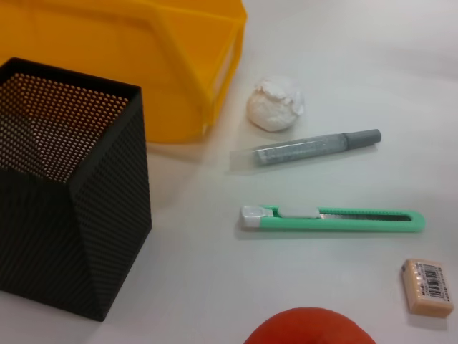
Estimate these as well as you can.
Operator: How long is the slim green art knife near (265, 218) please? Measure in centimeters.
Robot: around 12.6 cm
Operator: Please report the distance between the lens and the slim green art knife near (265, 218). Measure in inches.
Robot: around 11.1 in
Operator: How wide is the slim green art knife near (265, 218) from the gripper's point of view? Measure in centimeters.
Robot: around 1.6 cm
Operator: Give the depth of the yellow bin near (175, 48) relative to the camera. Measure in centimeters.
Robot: around 26.7 cm
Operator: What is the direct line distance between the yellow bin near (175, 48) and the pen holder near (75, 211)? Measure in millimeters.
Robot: around 135 mm
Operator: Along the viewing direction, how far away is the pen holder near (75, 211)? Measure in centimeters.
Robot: around 17.2 cm
